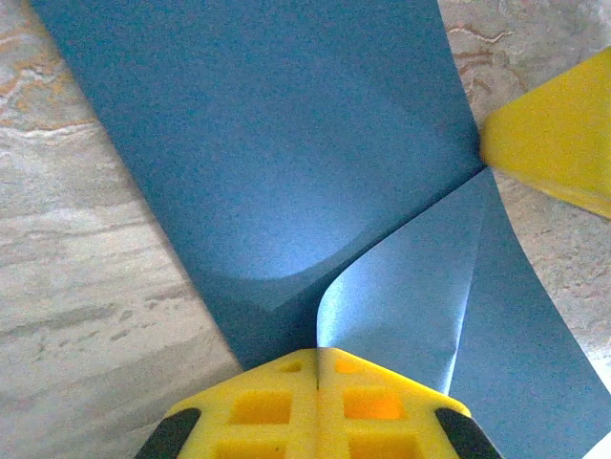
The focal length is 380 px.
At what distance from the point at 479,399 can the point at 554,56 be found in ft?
0.390

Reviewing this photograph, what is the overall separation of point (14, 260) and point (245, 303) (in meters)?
0.045

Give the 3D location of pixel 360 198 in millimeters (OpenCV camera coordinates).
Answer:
(13, -8, 97)

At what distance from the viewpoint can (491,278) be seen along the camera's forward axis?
0.119 meters

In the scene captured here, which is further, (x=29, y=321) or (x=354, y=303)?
(x=354, y=303)

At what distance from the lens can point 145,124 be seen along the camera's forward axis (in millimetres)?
75

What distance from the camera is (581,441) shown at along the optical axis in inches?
5.62

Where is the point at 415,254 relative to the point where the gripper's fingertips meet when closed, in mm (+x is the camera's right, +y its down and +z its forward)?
(28, -28, 10)

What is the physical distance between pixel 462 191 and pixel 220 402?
0.086 metres

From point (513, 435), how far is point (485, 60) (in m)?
0.124

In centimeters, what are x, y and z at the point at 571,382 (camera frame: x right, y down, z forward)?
(9.8, 5.7, 13.8)

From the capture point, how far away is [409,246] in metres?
0.102

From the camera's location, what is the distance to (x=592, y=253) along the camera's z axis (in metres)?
0.143

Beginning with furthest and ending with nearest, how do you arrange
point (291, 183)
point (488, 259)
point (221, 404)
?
point (488, 259) > point (291, 183) > point (221, 404)

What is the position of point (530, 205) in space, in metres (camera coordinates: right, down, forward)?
(0.075, -0.009, 0.127)

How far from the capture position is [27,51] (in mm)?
67

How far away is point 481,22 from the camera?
114 millimetres

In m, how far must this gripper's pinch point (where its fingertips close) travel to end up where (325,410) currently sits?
0.030

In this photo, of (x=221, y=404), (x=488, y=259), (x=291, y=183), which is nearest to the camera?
(x=221, y=404)

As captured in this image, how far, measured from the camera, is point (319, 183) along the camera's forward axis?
0.091m

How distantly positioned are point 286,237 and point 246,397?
0.035 m

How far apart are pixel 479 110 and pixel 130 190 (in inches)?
4.00

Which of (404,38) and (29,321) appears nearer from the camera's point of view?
(29,321)

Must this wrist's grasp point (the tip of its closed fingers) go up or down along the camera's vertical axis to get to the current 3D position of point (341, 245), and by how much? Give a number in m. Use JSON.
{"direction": "up", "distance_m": 0.031}

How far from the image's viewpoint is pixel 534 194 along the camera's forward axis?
127 mm

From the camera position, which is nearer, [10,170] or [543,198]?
[10,170]

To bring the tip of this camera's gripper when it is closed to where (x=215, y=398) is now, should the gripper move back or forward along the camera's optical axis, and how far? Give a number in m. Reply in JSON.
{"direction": "back", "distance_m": 0.025}
